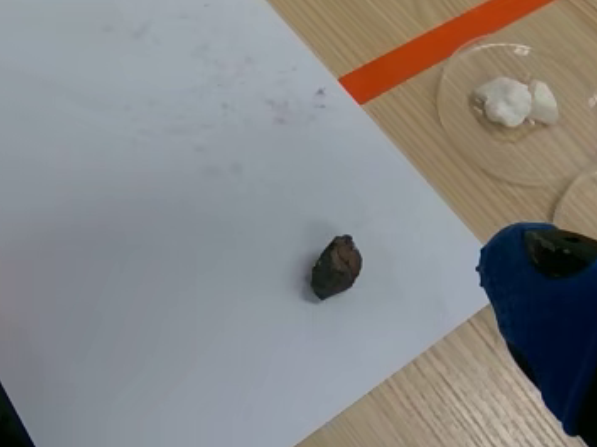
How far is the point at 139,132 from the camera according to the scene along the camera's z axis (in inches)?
12.63

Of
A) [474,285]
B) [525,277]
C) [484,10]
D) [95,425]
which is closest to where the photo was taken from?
[525,277]

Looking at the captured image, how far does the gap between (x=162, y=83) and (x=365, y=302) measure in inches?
5.93

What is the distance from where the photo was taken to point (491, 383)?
28.4 cm

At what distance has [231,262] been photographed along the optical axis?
11.65 inches

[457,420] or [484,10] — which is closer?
[457,420]

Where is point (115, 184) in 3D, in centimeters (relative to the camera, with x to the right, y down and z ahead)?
(-8.6, -1.8, 30.7)

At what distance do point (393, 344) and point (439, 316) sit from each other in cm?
2.6

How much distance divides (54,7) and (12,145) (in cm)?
8.8

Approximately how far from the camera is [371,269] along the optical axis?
0.302m

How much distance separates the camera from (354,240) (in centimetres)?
30.7

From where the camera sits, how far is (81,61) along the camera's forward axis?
13.24 inches

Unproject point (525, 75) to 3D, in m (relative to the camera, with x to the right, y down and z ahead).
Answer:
(0.123, -0.081, 0.361)

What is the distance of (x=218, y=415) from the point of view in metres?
0.266

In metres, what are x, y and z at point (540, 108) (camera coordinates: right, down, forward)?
(0.123, -0.059, 0.339)

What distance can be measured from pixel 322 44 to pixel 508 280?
27.0 centimetres

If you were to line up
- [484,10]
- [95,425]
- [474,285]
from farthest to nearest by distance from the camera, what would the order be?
[484,10] → [474,285] → [95,425]

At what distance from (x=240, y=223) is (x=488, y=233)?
118mm

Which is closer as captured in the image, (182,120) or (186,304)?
(186,304)

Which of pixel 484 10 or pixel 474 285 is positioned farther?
pixel 484 10

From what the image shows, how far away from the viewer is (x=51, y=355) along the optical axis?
10.63 inches

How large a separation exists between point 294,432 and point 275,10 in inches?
8.83

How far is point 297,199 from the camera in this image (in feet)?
1.028
